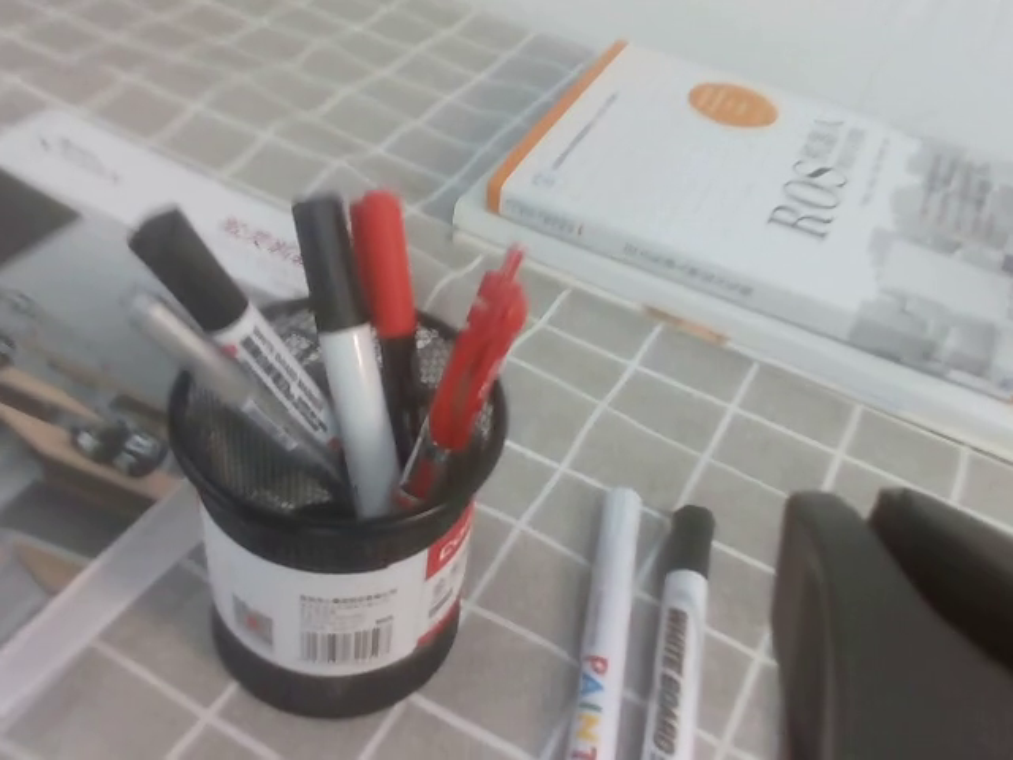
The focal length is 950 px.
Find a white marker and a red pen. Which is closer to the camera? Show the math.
White marker: pixel (610, 624), depth ≈ 33.4 cm
Red pen: pixel (497, 315), depth ≈ 26.2 cm
Compare the depths: 26.2 < 33.4
Answer: red pen
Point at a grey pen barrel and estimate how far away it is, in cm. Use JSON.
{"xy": [155, 320], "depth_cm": 24.2}
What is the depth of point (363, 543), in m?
0.240
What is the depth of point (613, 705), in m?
0.310
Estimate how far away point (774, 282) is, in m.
0.432
